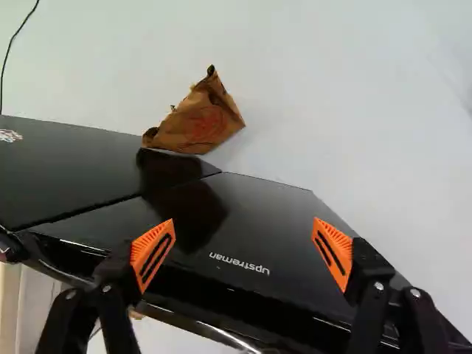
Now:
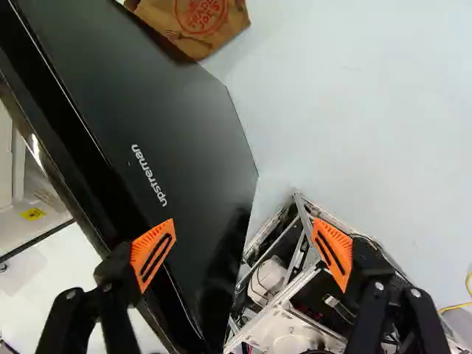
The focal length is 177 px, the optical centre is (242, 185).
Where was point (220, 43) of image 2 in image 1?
[220, 141]
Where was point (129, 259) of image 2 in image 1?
on the gripper
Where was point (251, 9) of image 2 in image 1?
[245, 114]
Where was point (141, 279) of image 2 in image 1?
on the gripper
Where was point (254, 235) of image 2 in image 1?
hidden
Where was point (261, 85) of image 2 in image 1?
[258, 170]
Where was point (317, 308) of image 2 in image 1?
out of view
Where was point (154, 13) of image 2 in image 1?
[167, 137]
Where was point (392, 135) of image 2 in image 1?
[385, 207]
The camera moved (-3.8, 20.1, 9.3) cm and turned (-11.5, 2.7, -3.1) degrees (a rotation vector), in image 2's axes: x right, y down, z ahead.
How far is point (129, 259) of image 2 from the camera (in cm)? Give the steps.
In image 1: it moves with the camera, so can't triangulate
Depth ≈ 12.0 cm
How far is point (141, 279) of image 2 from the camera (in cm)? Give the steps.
In image 1: it moves with the camera, so can't triangulate
Depth ≈ 12.5 cm
